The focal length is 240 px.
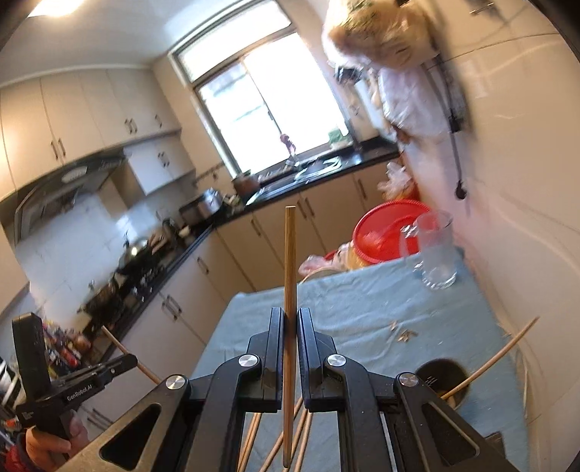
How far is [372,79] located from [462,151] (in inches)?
21.27

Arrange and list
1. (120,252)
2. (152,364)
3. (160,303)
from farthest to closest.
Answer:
1. (120,252)
2. (160,303)
3. (152,364)

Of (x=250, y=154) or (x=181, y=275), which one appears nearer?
(x=181, y=275)

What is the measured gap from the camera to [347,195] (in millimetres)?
1469

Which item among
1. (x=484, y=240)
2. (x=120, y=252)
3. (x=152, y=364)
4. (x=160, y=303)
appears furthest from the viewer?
(x=120, y=252)

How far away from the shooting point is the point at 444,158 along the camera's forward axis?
612 millimetres

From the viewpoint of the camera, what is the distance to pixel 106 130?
3.736 ft

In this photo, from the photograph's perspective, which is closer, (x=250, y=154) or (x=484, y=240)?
(x=484, y=240)

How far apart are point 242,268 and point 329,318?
1.505 m

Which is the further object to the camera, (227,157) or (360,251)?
(227,157)

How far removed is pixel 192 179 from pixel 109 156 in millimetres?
1121

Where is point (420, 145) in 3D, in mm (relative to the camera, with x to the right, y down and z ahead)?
(541, -388, 814)

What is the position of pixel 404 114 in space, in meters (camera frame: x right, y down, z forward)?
(0.314, -0.342, 0.527)

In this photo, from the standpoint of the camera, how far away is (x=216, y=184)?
86.24 inches

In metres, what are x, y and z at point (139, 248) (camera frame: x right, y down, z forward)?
(-0.972, 0.061, 1.281)

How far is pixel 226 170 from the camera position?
2112 millimetres

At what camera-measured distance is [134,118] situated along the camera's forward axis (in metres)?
1.410

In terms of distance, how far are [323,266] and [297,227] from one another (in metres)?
0.663

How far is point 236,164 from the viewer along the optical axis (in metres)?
2.191

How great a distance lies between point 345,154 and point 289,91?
0.759 m

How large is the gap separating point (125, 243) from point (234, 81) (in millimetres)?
1707

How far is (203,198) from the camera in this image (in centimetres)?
172.2

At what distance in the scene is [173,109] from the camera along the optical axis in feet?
6.167
